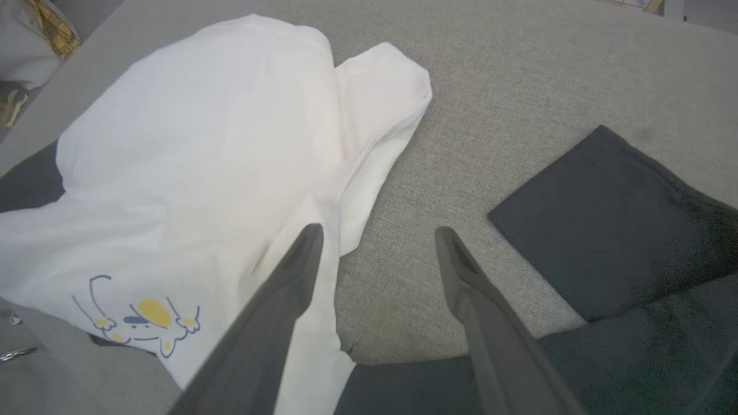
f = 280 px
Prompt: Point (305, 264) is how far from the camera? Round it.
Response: 9 centimetres

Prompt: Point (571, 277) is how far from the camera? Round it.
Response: 16 centimetres

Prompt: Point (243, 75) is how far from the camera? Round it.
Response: 22 centimetres

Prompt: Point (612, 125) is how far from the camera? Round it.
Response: 19 centimetres

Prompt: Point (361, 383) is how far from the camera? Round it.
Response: 16 centimetres

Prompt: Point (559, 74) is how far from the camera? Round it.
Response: 21 centimetres

